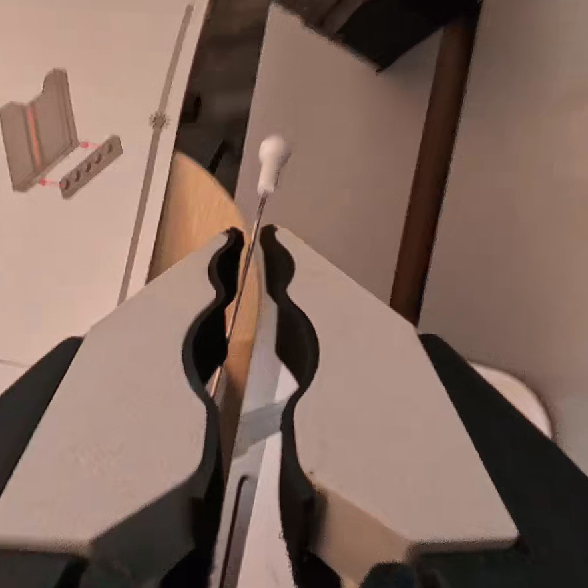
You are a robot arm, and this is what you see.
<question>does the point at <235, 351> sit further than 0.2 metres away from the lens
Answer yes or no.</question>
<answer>no</answer>
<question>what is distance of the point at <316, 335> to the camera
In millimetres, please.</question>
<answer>about 96 millimetres</answer>
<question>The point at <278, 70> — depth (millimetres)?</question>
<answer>about 398 millimetres</answer>
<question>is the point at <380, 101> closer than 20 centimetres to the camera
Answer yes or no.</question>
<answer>no</answer>
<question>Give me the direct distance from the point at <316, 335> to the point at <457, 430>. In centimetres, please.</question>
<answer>about 2.8 centimetres</answer>
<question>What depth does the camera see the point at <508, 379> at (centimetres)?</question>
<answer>about 25.9 centimetres</answer>
